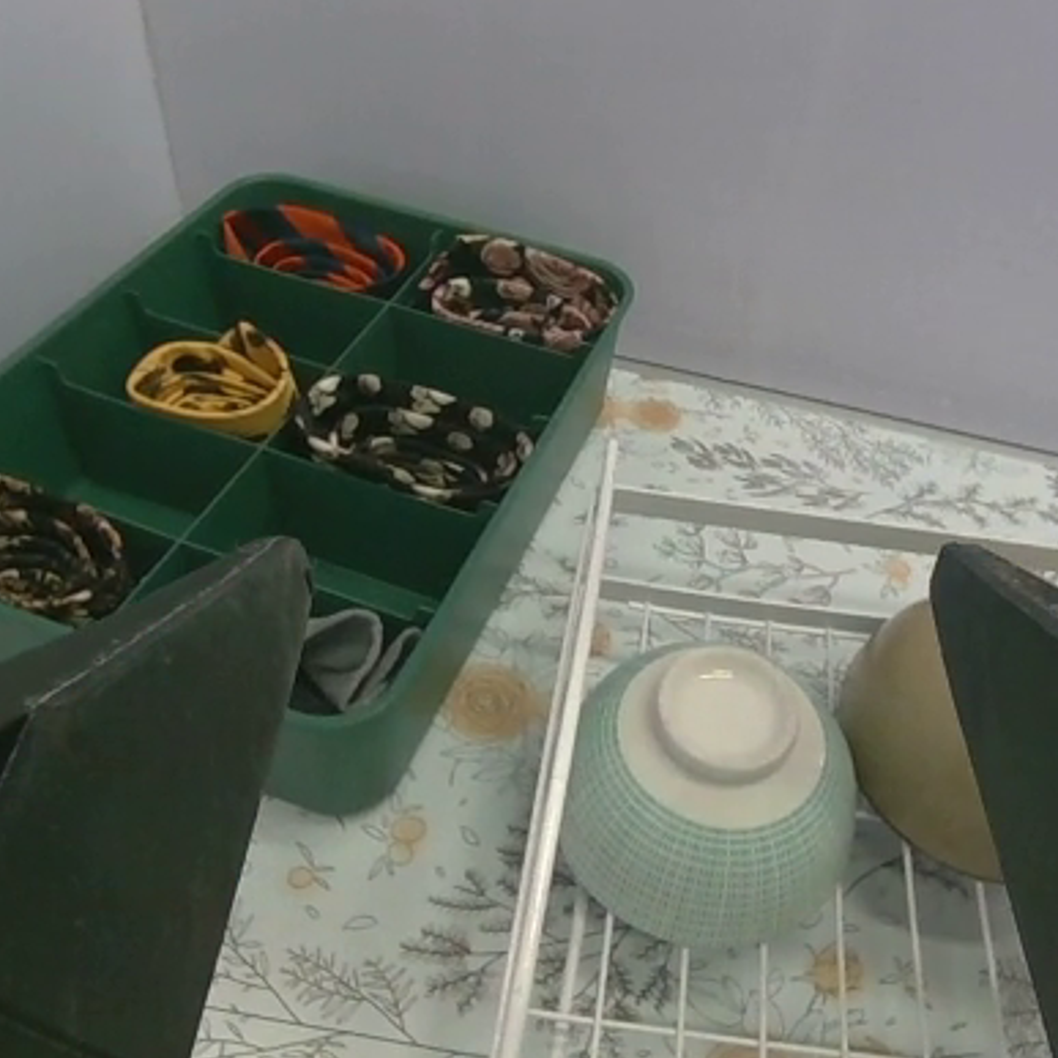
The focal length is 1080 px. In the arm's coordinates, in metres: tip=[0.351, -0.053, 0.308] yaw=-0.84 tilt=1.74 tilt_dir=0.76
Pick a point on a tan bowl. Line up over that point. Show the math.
Tan bowl: pixel (898, 701)
Where the gripper would land: (531, 997)
Offset right in the picture ≈ 0.125 m
Offset up in the picture ≈ 0.129 m
Picture right, in the arm's axes = (cos(yaw), sin(yaw)) = (cos(-0.84), sin(-0.84)) = (0.667, -0.745)
Picture up, in the arm's axes = (-sin(yaw), cos(yaw)) = (0.745, 0.667)
Move = offset right * picture right + offset up * picture up = 0.125 * (0.667, -0.745) + 0.129 * (0.745, 0.667) = (0.179, -0.007) m
Target = tip + move = (0.351, -0.053) + (0.179, -0.007) = (0.530, -0.060) m
Length of the move = sqrt(0.179^2 + (-0.007)^2) = 0.179 m
Lined up before moving (within 0.02 m)? 0.179 >= 0.02, so no
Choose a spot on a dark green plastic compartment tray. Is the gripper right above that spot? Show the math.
Dark green plastic compartment tray: pixel (411, 537)
Where the gripper would land: (531, 997)
Offset right in the picture ≈ -0.061 m
Offset up in the picture ≈ 0.224 m
Picture right, in the arm's axes = (cos(yaw), sin(yaw)) = (cos(-0.84), sin(-0.84)) = (0.667, -0.745)
Picture up, in the arm's axes = (-sin(yaw), cos(yaw)) = (0.745, 0.667)
Move = offset right * picture right + offset up * picture up = -0.061 * (0.667, -0.745) + 0.224 * (0.745, 0.667) = (0.126, 0.195) m
Target = tip + move = (0.351, -0.053) + (0.126, 0.195) = (0.477, 0.142) m
Length of the move = sqrt(0.126^2 + 0.195^2) = 0.232 m
Lined up (within 0.02 m)? 0.232 >= 0.02, so no
